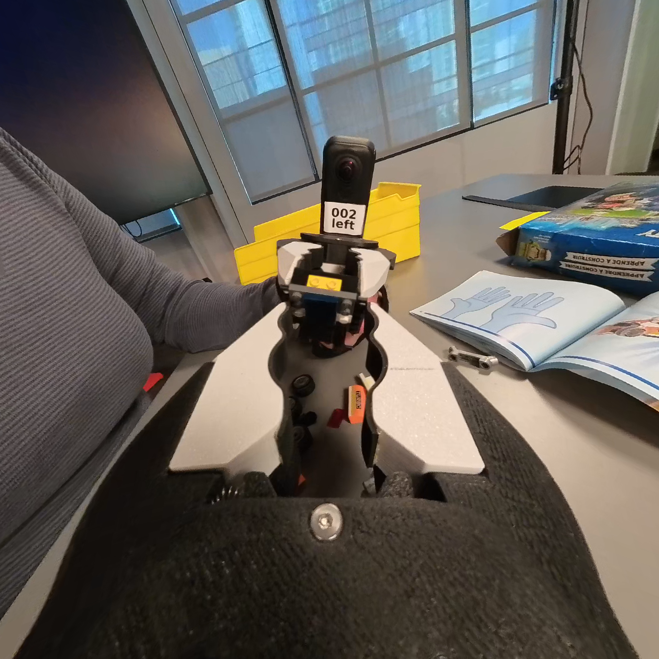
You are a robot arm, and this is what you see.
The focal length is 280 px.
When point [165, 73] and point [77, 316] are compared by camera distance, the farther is point [165, 73].
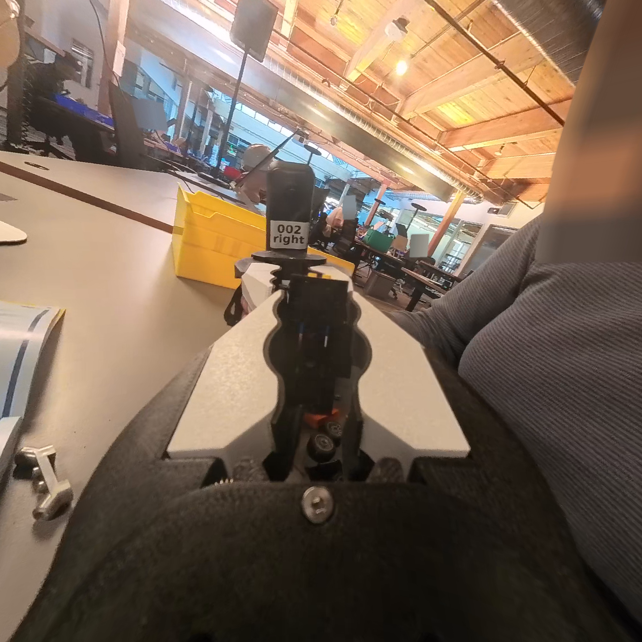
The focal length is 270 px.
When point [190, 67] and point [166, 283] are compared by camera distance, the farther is point [190, 67].
